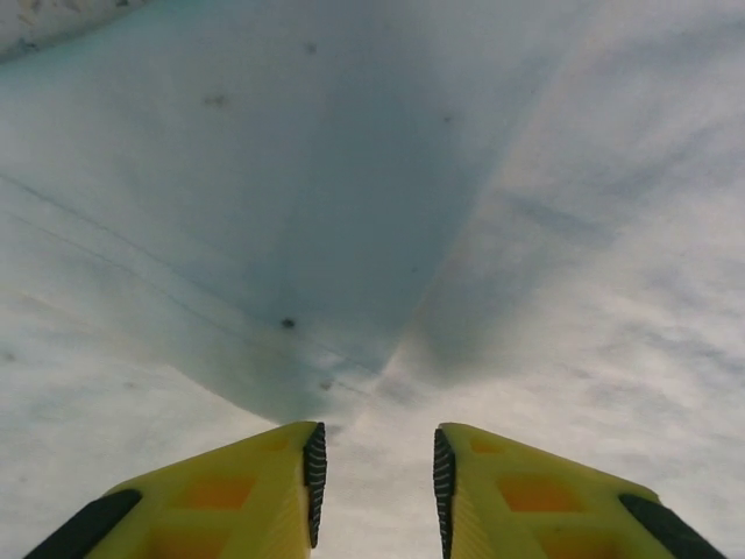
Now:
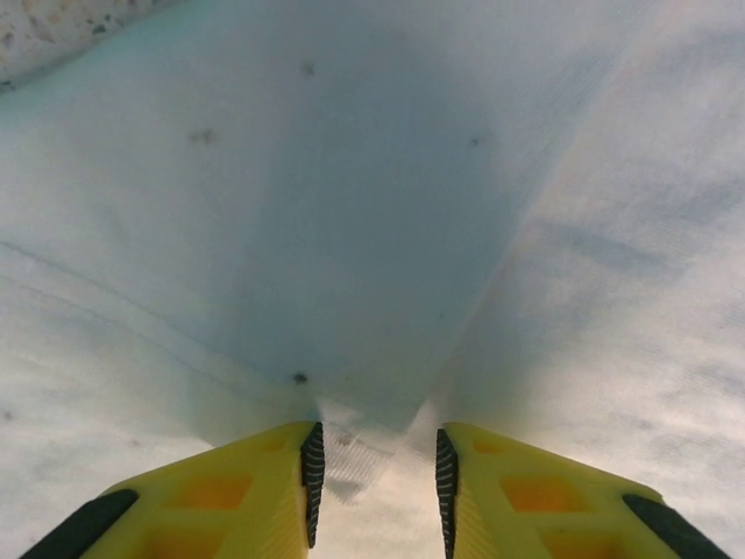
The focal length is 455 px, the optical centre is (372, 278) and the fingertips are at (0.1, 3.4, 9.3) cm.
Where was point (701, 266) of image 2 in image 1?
[629, 235]
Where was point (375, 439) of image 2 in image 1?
[354, 380]
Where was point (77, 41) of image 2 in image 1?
[101, 12]
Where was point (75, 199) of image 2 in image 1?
[93, 151]
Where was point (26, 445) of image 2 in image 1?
[25, 386]
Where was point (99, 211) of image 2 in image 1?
[115, 163]
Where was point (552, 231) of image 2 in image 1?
[508, 201]
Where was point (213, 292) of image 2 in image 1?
[216, 243]
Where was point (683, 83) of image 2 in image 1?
[617, 82]
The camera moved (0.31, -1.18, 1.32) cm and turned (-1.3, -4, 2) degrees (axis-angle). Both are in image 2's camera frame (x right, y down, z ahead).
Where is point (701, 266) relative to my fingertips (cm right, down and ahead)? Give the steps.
Match in image 1: (629, 235)
Lens distortion: small
Corrected for the turn = (629, 235) rotated by (1.3, 4, -2) degrees = (672, 213)
Shift in y = 213 − 266 = -53 px
Pixels from centre = 213 − 278 = -65 px
Depth = (focal length × move down − pixels from centre × move ahead) / shift = (455 × (-1.18) − (-65) × 1.32) / (-53) = (-536.9 − (-85.8)) / (-53) = -451.1 / (-53) = 8.5 cm
Right of the camera = (x − centre x) × depth / focal length = (701 − 372) × 8.5 / 455 = 6.1 cm
Down from the camera = (y − centre y) × depth / focal length = (266 − 278) × 8.5 / 455 = -0.2 cm
Offset = (right, down, depth) − fingertips = (6.1, -0.2, 8.5) − (0.1, 3.4, 9.3) = (6.0, -3.6, -0.8) cm
Would the fingertips close on that exact spot? no
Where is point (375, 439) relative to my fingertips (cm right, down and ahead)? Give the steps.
Match in image 1: (354, 380)
Lens distortion: small
Corrected for the turn = (354, 380) rotated by (1.3, 4, -2) degrees = (389, 369)
Shift in y = 369 − 439 = -70 px
Pixels from centre = 369 − 278 = 91 px
Depth = (focal length × move down − pixels from centre × move ahead) / shift = (455 × (-1.18) − 91 × 1.32) / (-70) = (-536.9 − 120.12) / (-70) = -657.02 / (-70) = 9.4 cm
Right of the camera = (x − centre x) × depth / focal length = (375 − 372) × 9.4 / 455 = 0.1 cm
Down from the camera = (y − centre y) × depth / focal length = (439 − 278) × 9.4 / 455 = 3.3 cm
Offset = (right, down, depth) − fingertips = (0.1, 3.3, 9.4) − (0.1, 3.4, 9.3) = (0.0, -0.1, 0.1) cm
Would the fingertips close on that exact spot? yes
